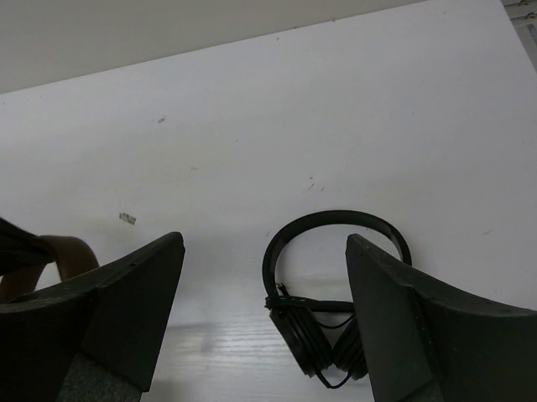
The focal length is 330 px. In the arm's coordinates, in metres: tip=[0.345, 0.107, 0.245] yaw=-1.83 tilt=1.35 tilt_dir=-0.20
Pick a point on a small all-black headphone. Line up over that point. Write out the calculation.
Small all-black headphone: pixel (291, 316)
Going straight down, the gripper lands at: (318, 302)
Gap right in the image ~ -0.025 m
Gap up in the image ~ -0.010 m
Image right, in the arm's axes = (cos(yaw), sin(yaw)) = (cos(-1.83), sin(-1.83)) = (-0.256, -0.967)
Image up, in the arm's axes = (-sin(yaw), cos(yaw)) = (0.967, -0.256)
Move = gap right * image right + gap up * image up = -0.025 * (-0.256, -0.967) + (-0.010) * (0.967, -0.256) = (-0.003, 0.027) m
New position = tip + move = (0.345, 0.107) + (-0.003, 0.027) = (0.342, 0.134) m
Length of the move = sqrt((-0.003)**2 + 0.027**2) = 0.027 m
Lined up before the move (within 0.02 m)? 0.027 >= 0.02, so no
